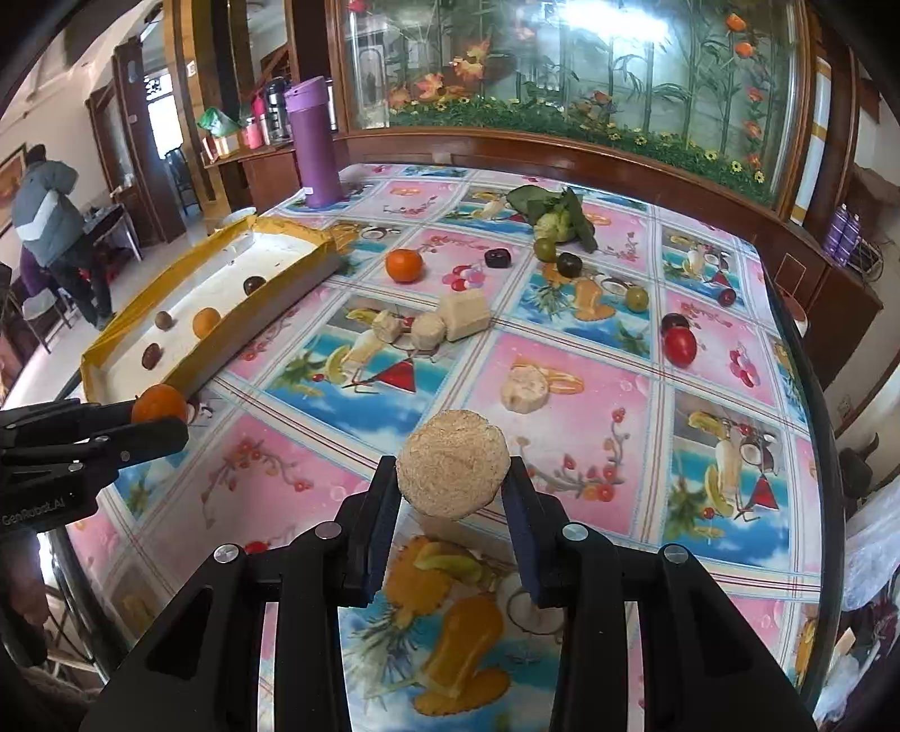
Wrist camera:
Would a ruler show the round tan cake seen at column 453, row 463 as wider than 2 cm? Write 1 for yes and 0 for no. 1
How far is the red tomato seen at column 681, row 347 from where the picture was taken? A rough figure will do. The camera is 23 cm from the red tomato seen at column 681, row 347.
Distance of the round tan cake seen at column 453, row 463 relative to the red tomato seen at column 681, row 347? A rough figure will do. They're about 23 cm apart.
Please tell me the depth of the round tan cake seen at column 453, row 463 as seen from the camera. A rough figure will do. 10 cm or so.
